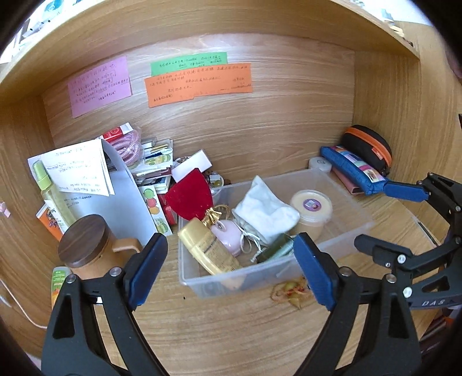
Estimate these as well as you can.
Operator: What depth does the camera see the yellow lidded tub at (310, 208) at?
Robot: ~0.238 metres
Operator: Check whether the width of the red pouch at (190, 197) is under 0.18 metres.
Robot: yes
Operator: What's the camera depth reading for the black-and-orange pouch at (369, 147)?
Robot: ~0.314 metres
Operator: which one closer to camera, the wood-lidded mug at (86, 248) or the white cloth bag at (266, 210)?
Robot: the wood-lidded mug
Operator: Now determine: the gold bottle at (210, 251) or the red pouch at (190, 197), which is farther from the camera?
Robot: the red pouch
Operator: Need depth of the blue pencil case at (352, 169) from the camera.
Robot: ~0.334 metres
